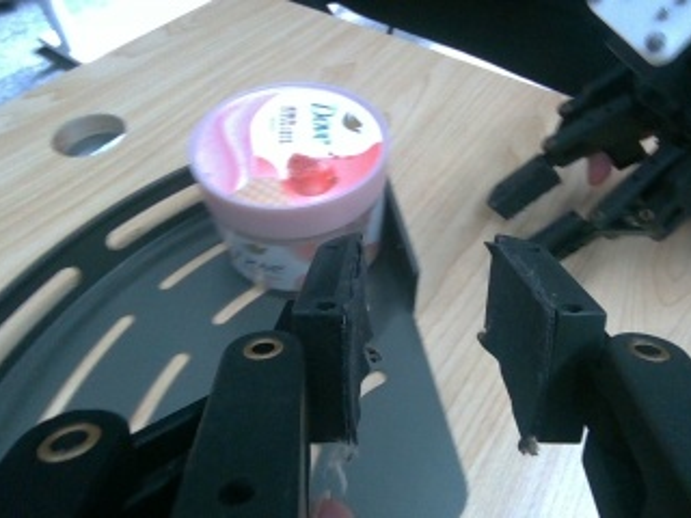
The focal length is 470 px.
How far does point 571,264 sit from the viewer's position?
0.267 metres

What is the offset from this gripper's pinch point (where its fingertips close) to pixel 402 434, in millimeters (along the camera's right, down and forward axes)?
(7, 72, 98)

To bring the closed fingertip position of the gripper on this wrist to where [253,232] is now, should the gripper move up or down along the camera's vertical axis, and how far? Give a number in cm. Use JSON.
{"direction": "up", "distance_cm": 2.0}

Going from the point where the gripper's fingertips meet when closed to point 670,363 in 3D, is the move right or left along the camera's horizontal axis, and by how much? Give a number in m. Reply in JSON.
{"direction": "right", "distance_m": 0.028}

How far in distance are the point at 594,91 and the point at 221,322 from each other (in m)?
0.235

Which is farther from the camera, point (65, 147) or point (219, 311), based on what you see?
point (65, 147)

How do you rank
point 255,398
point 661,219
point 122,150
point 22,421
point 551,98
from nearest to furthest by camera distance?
1. point 255,398
2. point 661,219
3. point 22,421
4. point 122,150
5. point 551,98

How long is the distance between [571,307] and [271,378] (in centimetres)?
4.9

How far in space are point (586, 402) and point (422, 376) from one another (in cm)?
15.6

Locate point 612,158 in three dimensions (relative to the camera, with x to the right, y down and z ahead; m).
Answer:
(0.151, -0.057, 0.253)

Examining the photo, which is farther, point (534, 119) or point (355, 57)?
point (355, 57)

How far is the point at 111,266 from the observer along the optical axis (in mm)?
268

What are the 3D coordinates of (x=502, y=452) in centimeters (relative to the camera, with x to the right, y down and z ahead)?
(7.0, 8.7, 20.5)

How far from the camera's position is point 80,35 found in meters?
1.610

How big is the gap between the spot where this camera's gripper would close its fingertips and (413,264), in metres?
0.111

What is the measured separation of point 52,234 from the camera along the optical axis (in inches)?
11.65

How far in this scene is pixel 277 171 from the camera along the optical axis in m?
0.217

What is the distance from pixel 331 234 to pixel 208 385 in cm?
9.4

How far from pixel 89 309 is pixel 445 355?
7.46 inches

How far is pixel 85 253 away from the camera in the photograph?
0.252 metres

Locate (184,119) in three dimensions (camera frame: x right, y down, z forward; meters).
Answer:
(-0.120, -0.105, 0.363)

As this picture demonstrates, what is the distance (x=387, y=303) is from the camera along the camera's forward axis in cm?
25.4

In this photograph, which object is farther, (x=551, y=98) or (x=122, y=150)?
(x=551, y=98)

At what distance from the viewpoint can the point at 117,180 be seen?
0.324 metres

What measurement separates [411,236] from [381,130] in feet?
0.246

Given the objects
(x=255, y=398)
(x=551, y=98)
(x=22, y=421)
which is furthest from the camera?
(x=551, y=98)

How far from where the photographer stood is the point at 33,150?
34.7cm
